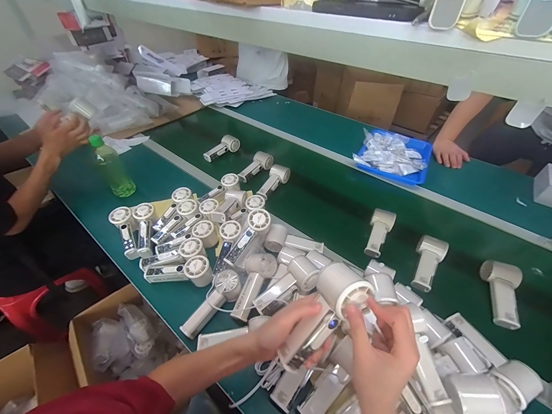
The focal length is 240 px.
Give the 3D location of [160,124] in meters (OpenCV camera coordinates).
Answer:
(-0.579, -0.411, 1.196)

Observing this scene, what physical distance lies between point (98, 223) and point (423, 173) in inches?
46.99

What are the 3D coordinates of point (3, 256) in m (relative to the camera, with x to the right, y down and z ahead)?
(-0.894, 0.163, 0.785)

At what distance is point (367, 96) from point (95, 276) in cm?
227.7

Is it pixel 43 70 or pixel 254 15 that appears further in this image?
pixel 43 70

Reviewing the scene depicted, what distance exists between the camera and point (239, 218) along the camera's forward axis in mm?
683

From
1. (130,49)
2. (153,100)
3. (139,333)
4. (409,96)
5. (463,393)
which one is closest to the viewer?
(463,393)

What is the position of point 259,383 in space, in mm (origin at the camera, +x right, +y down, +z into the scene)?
(-29, 318, 432)

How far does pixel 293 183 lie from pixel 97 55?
4.356 ft

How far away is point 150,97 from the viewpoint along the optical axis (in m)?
1.211

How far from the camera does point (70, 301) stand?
1.153 metres

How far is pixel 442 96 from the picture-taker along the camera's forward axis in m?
2.215

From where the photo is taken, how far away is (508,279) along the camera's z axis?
0.561 metres

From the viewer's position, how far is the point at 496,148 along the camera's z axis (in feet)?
4.431

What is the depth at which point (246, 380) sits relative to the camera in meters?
0.448

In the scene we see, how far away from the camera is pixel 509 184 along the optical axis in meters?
0.872

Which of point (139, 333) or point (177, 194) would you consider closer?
point (177, 194)

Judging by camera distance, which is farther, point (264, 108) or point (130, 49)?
point (130, 49)

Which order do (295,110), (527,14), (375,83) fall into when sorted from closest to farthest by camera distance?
(527,14), (295,110), (375,83)

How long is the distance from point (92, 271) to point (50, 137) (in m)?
0.705

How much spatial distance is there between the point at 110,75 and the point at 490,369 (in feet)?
5.527

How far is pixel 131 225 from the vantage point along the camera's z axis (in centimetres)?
67.1

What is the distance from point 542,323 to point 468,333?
1.133 ft
